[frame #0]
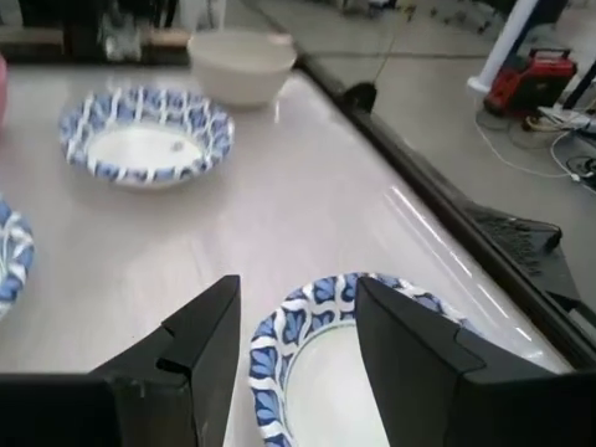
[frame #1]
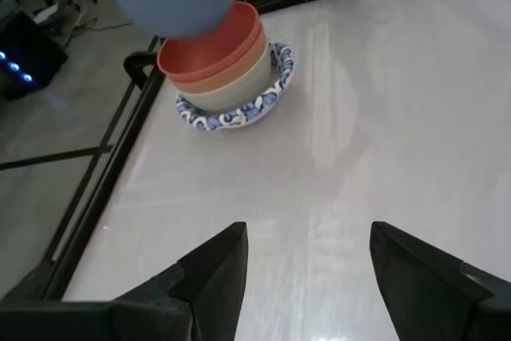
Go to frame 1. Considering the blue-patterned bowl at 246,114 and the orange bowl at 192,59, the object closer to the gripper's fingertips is the blue-patterned bowl.
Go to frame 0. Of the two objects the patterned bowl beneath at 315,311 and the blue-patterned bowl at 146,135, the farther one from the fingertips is the blue-patterned bowl.
